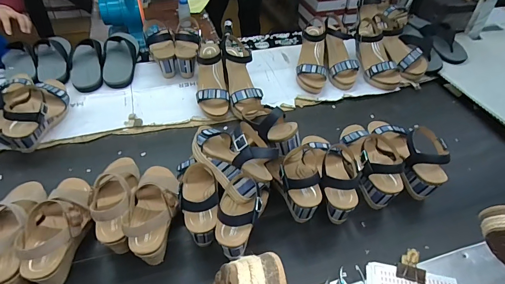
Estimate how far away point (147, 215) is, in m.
0.62
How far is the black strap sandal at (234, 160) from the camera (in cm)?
68.8
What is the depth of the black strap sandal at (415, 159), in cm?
77.8
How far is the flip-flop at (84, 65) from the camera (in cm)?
99.9
